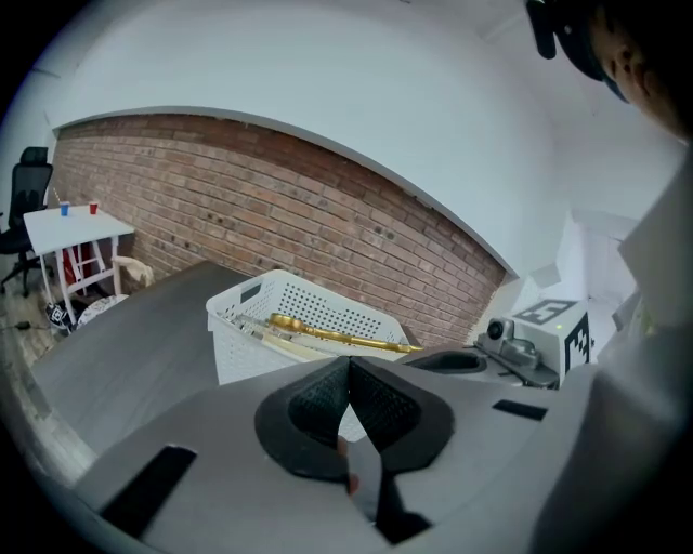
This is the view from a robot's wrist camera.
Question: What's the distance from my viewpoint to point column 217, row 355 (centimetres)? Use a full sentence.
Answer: In camera coordinates, point column 217, row 355 has a depth of 20.5 centimetres.

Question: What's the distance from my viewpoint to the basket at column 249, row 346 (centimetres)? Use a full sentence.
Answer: In camera coordinates, the basket at column 249, row 346 has a depth of 18.3 centimetres.

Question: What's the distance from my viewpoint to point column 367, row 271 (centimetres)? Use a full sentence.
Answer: In camera coordinates, point column 367, row 271 has a depth of 82.3 centimetres.

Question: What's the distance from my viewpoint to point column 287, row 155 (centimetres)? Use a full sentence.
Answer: In camera coordinates, point column 287, row 155 has a depth of 59.8 centimetres.

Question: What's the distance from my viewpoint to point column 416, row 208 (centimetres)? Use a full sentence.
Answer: In camera coordinates, point column 416, row 208 has a depth of 75.9 centimetres.

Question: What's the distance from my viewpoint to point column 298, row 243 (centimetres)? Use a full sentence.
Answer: In camera coordinates, point column 298, row 243 has a depth of 72.8 centimetres.

